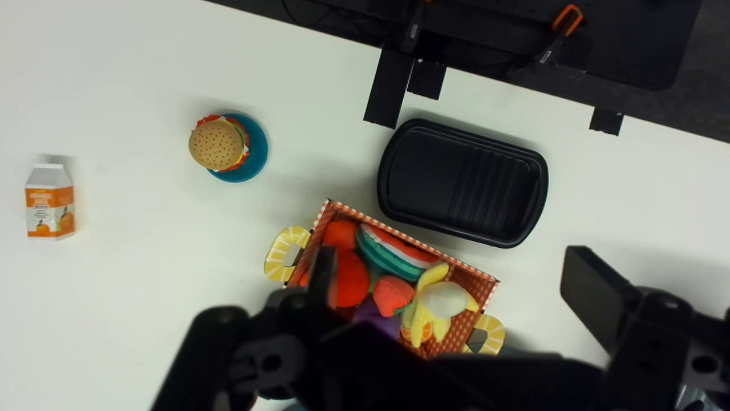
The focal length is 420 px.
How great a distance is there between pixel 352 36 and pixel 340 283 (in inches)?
13.97

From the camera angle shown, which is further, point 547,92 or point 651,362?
point 547,92

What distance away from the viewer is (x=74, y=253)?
63.3 centimetres

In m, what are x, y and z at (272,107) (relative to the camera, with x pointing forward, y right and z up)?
(0.617, -0.140, 0.148)

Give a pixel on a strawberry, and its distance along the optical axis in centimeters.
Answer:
(394, 296), 54.6 centimeters

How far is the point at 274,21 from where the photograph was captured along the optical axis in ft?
1.96

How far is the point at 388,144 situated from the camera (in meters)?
0.61

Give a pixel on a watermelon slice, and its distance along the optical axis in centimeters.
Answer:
(394, 252), 56.1 centimeters

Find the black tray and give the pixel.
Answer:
[424,177]

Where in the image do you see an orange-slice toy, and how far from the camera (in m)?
[426, 331], 0.600 m

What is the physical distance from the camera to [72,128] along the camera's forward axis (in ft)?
1.98

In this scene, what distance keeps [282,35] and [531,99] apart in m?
0.38

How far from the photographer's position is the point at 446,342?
0.62m

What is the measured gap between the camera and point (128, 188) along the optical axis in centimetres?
62.2

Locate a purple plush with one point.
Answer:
(377, 319)

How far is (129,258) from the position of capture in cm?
63.9

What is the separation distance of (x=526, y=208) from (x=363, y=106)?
0.967 ft

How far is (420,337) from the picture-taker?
23.28 inches

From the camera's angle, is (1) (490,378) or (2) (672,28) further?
(2) (672,28)

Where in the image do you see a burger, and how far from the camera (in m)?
(217, 144), 0.554 m

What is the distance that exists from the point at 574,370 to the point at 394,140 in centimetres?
53.3

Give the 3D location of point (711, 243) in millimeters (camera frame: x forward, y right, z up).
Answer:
(692, 569, -60)

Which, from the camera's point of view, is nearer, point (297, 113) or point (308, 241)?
point (308, 241)
